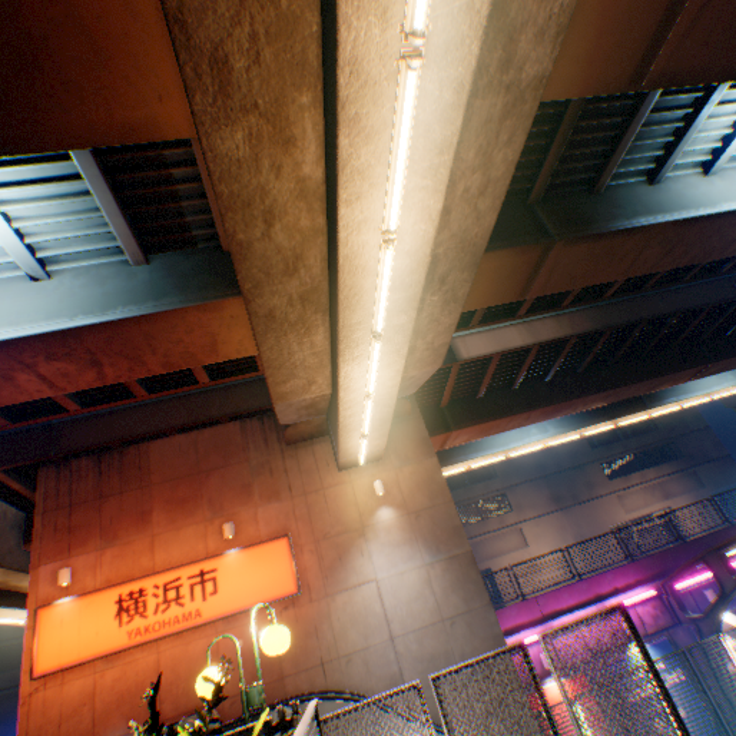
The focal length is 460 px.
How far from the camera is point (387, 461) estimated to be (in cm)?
1533

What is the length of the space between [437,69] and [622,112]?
7319 mm

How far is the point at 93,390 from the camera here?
13.1m

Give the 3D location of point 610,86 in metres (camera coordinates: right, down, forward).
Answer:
(3.87, -4.48, 7.02)

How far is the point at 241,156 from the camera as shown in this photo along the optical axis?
5490 mm

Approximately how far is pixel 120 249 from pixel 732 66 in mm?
11451

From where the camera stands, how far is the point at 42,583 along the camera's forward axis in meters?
13.1

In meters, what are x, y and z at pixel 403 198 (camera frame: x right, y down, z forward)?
(0.47, -2.23, 5.92)

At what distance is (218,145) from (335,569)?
1191 cm

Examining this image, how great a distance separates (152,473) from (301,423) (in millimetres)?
4903

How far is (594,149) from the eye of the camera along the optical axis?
10.1m

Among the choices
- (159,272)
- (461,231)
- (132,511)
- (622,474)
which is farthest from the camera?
(622,474)

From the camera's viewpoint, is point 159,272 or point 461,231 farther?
point 159,272

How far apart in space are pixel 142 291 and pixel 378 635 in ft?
35.2

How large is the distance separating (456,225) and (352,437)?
23.2 feet

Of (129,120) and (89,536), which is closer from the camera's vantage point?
(129,120)

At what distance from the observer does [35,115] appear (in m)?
5.28

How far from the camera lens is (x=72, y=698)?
39.1 feet

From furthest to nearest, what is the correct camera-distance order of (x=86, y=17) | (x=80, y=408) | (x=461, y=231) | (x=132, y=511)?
(x=132, y=511)
(x=80, y=408)
(x=461, y=231)
(x=86, y=17)

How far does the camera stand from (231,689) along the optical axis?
12.1 metres

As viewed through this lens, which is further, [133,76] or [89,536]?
[89,536]

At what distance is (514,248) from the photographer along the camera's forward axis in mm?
9955

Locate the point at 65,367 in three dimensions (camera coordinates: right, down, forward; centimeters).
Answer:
(-596, -3, 921)
